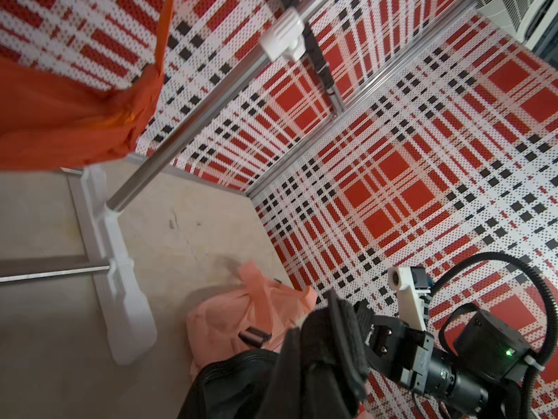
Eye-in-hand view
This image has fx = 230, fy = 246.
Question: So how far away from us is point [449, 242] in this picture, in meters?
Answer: 0.628m

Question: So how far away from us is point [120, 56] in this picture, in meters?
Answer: 0.444m

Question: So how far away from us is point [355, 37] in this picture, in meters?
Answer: 0.602m

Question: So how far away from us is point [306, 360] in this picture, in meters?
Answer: 0.074m

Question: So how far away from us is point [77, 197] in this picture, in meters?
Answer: 0.391m

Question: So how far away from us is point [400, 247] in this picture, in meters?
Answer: 0.689m

